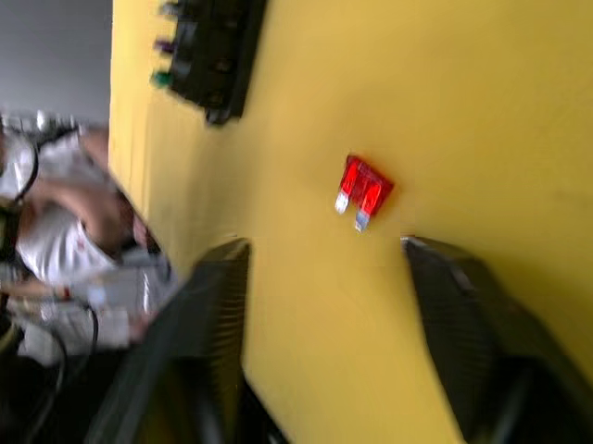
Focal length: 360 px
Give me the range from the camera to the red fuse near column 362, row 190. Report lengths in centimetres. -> 10.9 centimetres from the camera.
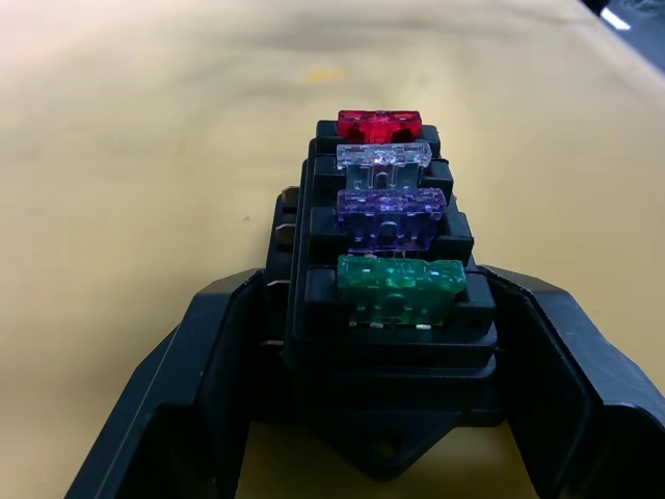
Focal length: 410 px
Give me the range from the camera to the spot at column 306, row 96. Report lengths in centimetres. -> 17.9 centimetres from the camera.
